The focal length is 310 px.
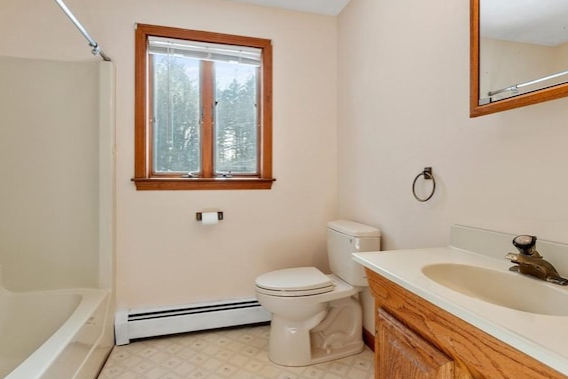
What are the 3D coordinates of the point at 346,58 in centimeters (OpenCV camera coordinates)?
(46, -96, 226)

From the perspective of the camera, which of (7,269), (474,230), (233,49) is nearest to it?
(474,230)

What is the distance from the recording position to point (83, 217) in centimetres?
195

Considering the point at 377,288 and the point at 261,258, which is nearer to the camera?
the point at 377,288

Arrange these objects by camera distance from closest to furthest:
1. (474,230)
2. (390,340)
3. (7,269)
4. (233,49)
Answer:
(390,340) < (474,230) < (7,269) < (233,49)

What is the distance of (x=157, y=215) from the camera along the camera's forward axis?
2104 millimetres

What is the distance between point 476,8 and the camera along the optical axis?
3.67 feet

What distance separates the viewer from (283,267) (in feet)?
7.72

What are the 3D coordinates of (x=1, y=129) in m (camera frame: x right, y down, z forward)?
(-1.65, -0.35, 1.80)

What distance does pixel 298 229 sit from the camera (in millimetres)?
2383

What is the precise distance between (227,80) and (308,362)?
1932 mm

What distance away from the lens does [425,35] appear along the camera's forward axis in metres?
1.47

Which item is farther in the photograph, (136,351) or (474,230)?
(136,351)

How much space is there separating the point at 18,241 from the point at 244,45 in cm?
190

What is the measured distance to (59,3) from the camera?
54.7 inches

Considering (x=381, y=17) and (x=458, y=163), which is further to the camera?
(x=381, y=17)

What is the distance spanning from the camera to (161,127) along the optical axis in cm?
215

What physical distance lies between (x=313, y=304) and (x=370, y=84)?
1369 millimetres

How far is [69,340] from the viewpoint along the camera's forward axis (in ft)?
4.36

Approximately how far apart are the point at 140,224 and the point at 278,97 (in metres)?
1.32

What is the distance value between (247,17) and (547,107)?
194cm

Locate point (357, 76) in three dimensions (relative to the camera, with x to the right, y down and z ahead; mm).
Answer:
(505, -773, 2111)

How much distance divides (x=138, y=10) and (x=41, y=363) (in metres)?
2.03
